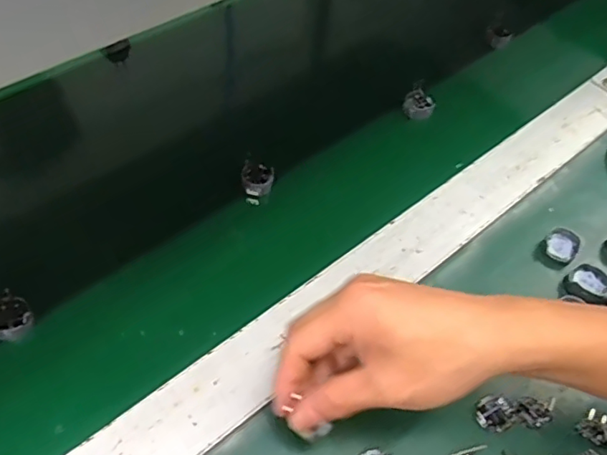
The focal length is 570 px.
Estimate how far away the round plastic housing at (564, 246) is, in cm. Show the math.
Opposite edges: (546, 235), (575, 256)
Real size ≈ 2.7 cm
Apparent size = √((575 − 546)² + (256 − 235)²) = 36 px
Depth = focal length × real size ÷ apparent size = 570 × 2.7 ÷ 36 = 42.8 cm
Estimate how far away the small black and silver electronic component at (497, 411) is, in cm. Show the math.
Opposite edges: (474, 413), (514, 413)
Real size ≈ 2.5 cm
Apparent size = 514 − 474 = 40 px
Depth = focal length × real size ÷ apparent size = 570 × 2.5 ÷ 40 = 35.6 cm
